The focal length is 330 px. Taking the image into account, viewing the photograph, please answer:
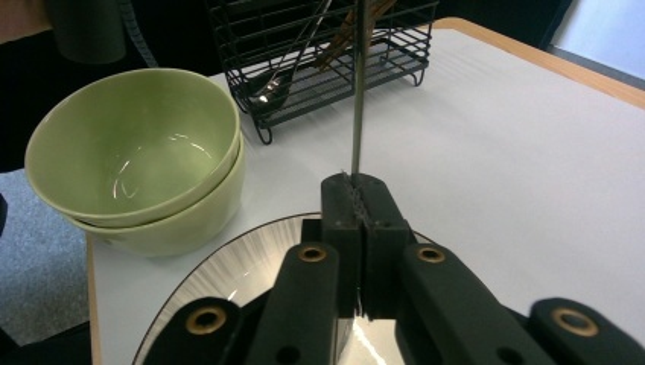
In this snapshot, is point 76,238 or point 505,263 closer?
point 505,263

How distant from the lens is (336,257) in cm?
7.1

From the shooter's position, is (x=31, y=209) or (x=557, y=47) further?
(x=557, y=47)

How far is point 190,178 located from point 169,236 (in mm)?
74

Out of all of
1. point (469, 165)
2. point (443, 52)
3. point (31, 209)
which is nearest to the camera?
point (469, 165)

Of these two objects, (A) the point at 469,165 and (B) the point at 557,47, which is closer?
(A) the point at 469,165

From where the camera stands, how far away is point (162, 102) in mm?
250

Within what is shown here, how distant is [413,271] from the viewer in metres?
0.067

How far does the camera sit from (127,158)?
0.251 m

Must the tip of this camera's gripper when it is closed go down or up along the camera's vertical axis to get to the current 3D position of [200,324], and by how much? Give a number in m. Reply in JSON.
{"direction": "down", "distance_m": 0.018}

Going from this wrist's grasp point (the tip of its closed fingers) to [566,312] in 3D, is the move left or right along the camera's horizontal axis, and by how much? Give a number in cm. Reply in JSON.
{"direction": "right", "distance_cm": 3.3}

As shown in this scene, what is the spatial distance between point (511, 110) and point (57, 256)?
119.7 centimetres

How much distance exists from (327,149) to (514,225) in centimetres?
16.5

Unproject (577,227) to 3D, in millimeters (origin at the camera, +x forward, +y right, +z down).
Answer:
(237, 185, 33)

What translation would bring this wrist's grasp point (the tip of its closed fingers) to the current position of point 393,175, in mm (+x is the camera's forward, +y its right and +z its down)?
(171, 52, -11)

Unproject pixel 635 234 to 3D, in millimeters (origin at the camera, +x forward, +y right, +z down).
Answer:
(231, 220, 38)

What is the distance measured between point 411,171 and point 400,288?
219mm

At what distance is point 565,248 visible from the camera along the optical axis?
226 millimetres

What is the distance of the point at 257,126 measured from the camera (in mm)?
303

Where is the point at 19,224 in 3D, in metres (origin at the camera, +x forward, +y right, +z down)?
(1.052, -0.970, 0.138)

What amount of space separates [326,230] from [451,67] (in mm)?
395

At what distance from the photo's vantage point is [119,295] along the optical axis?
219mm

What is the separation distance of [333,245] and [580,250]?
8.99 inches

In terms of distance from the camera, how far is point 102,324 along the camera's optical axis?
8.08 inches

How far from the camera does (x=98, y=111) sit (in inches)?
9.05

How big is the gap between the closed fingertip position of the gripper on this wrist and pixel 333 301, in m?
0.057

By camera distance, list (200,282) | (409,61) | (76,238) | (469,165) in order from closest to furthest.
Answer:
(200,282) → (469,165) → (409,61) → (76,238)
